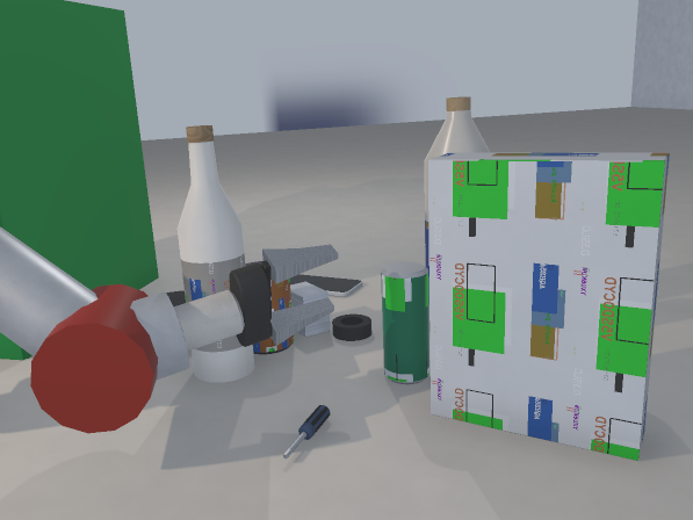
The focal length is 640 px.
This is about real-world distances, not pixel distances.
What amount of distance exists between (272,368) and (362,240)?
0.665 m

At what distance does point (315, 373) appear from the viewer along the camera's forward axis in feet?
2.558

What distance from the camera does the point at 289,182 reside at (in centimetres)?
234.1

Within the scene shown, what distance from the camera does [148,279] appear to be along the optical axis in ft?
3.847

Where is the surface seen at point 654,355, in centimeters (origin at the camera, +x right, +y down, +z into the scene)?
(36.8, 11.5, 79.5)

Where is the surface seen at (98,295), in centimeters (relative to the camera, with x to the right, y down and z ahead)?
(-24.2, 3.5, 61.0)

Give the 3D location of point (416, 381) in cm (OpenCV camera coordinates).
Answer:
(7.9, 13.9, 73.8)

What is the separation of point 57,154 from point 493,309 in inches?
26.27

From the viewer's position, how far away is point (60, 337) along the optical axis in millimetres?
532

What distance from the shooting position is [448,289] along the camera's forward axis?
628mm

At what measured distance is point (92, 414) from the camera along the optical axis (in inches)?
21.83

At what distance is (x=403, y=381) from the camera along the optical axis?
2.420 feet

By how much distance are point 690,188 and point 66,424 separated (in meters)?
1.775

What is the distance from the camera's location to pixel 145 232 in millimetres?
1163

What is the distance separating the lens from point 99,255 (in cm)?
101.8

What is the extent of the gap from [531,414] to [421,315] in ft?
0.527
